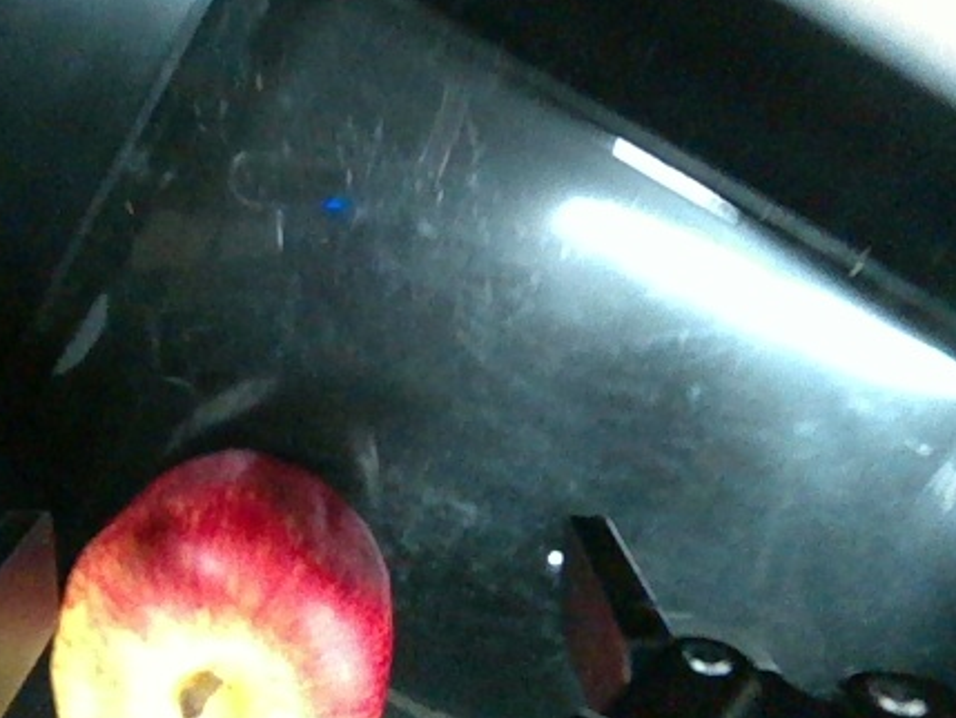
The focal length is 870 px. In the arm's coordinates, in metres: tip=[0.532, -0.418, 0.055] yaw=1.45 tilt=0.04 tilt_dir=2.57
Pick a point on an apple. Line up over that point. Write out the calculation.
Apple: pixel (226, 614)
Where the gripper would land: (311, 555)
Error right in the image ≈ -0.015 m
Error up in the image ≈ -0.006 m
Image right, in the arm's axes = (cos(yaw), sin(yaw)) = (cos(1.45), sin(1.45)) = (0.121, 0.993)
Image up, in the arm's axes = (-sin(yaw), cos(yaw)) = (-0.993, 0.121)
Move = error right × image right + error up × image up = -0.015 × (0.121, 0.993) + (-0.006) × (-0.993, 0.121) = (0.004, -0.016) m
New position = tip + move = (0.532, -0.418) + (0.004, -0.016) = (0.536, -0.434) m
Distance to move = √(0.004² + (-0.016)²) = 0.016 m
Lined up to begin with (within 0.02 m)? 0.016 < 0.02, so yes
